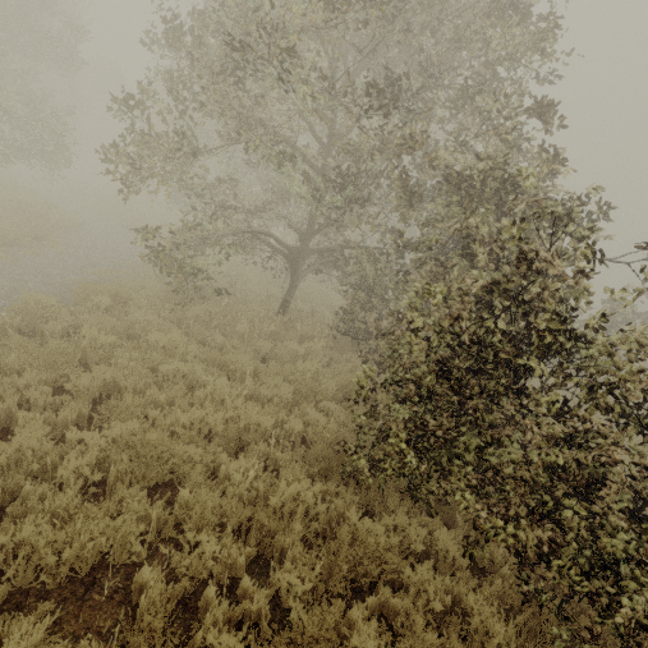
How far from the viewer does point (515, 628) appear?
426cm

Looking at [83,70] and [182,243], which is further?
[83,70]

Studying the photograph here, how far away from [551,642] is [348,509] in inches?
93.5

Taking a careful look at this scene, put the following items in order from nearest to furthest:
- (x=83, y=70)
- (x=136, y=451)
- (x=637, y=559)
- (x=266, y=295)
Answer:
(x=637, y=559) → (x=136, y=451) → (x=266, y=295) → (x=83, y=70)

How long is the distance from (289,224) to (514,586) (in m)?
9.85

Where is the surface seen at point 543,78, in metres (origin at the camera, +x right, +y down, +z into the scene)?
(4.44, -4.94, 7.66)

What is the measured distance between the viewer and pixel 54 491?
4.54 m

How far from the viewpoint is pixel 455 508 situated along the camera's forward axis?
19.6ft

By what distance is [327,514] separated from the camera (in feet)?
16.9

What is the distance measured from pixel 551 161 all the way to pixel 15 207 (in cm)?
1863

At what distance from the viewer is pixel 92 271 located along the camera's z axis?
1228 cm

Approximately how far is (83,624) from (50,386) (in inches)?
148

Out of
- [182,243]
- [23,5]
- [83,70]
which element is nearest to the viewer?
[182,243]

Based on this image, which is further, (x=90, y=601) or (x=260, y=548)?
(x=260, y=548)

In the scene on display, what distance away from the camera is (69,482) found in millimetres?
4567

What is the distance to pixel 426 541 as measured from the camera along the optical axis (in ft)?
16.2

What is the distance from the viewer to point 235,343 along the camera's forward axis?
31.5ft

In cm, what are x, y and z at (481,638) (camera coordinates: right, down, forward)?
(149, 293, 396)

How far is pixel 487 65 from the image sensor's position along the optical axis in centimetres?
789

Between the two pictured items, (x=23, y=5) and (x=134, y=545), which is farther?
(x=23, y=5)

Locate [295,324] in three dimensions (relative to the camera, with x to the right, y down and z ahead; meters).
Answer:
(-0.76, -0.04, 11.70)

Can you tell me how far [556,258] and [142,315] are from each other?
8.04 metres
